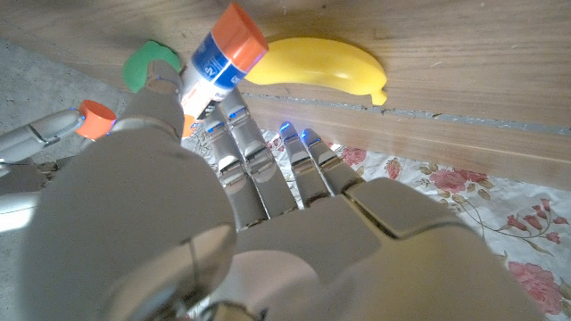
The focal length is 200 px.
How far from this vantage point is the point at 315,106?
33.1 cm

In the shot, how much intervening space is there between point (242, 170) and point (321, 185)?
47 mm

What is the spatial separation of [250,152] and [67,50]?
60.4cm

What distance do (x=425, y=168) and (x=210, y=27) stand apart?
49.6cm

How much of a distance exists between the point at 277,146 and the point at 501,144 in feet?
1.57

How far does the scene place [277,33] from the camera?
0.18 m

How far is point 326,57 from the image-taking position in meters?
0.17

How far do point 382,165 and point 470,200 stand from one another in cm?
17.5

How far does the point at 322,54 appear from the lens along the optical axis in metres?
0.17

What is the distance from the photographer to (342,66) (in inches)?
6.57

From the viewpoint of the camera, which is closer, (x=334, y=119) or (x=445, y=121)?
(x=445, y=121)

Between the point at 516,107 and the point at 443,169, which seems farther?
the point at 443,169

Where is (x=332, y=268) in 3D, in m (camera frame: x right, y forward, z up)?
(0.014, 0.053, -0.025)

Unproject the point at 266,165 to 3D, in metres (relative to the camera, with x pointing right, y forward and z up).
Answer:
(-0.009, 0.118, 0.000)

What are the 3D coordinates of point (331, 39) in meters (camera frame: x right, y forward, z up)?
(0.043, 0.172, 0.100)

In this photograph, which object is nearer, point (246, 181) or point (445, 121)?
point (246, 181)

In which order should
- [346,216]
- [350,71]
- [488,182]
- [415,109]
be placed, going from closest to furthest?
[346,216] → [350,71] → [415,109] → [488,182]

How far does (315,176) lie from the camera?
0.11 m

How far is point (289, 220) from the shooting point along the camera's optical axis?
0.07m

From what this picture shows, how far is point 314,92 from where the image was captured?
282mm

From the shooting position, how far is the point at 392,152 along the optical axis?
1.506 ft

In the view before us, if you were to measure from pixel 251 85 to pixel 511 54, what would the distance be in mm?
284

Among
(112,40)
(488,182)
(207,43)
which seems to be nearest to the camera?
(207,43)
